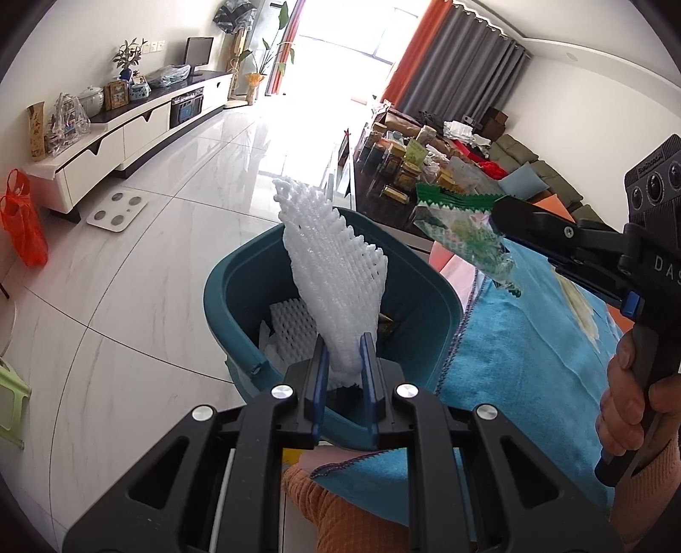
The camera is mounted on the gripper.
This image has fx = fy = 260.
(1) Say the depth of pixel (338,132). [cm]
Solution: around 250.3 centimeters
(2) Depth to pixel (402,247), please. [cm]
Solution: around 26.6 centimeters
(3) pixel (547,200) vs pixel (348,267), which is further away
Solution: pixel (547,200)
(4) I'd like the distance from the camera to pixel (480,218). [cm]
Solution: around 11.2 centimeters
